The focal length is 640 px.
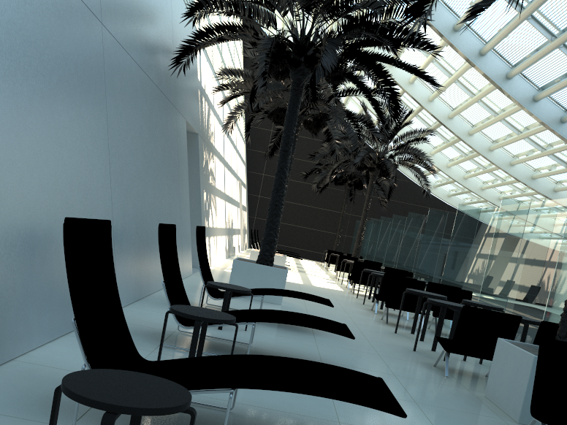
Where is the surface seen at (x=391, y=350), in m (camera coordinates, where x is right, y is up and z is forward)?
(1.48, -1.88, 8.57)

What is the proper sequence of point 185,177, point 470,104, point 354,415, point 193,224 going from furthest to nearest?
point 470,104
point 193,224
point 185,177
point 354,415

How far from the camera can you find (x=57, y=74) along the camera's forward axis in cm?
600

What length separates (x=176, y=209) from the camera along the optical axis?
12.1 meters

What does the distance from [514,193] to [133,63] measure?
75.4 feet

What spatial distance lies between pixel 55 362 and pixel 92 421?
128cm

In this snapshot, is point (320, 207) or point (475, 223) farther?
point (320, 207)

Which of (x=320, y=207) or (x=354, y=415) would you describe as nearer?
(x=354, y=415)

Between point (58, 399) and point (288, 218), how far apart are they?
1336 inches

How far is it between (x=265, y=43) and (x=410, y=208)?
26907 mm

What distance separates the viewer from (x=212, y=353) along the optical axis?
20.1 ft

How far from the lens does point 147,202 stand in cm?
960

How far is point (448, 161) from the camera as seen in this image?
98.6ft

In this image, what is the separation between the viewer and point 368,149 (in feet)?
78.7

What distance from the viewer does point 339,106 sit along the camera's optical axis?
16.3 metres

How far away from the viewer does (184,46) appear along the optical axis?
1159 cm

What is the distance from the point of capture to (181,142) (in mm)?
13130

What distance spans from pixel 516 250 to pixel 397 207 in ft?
83.4

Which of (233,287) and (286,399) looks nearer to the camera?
(286,399)

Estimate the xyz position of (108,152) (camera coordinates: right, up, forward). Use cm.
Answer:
(-203, 68, 757)

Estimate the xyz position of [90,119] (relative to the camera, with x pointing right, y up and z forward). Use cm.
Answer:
(-203, 96, 692)

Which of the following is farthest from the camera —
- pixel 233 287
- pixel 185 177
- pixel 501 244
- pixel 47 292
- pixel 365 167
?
pixel 365 167

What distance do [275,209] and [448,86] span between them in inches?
468
